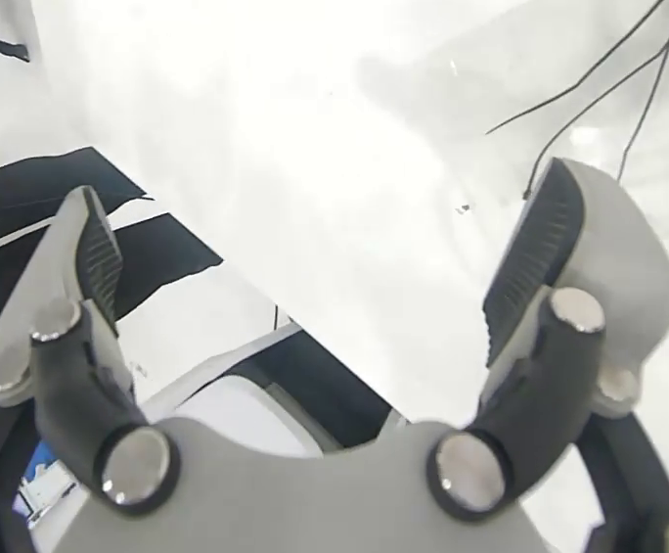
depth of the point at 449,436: 0.069 m.
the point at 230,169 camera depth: 0.335 m.
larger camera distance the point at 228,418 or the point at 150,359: The point at 150,359.
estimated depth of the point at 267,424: 0.464 m.
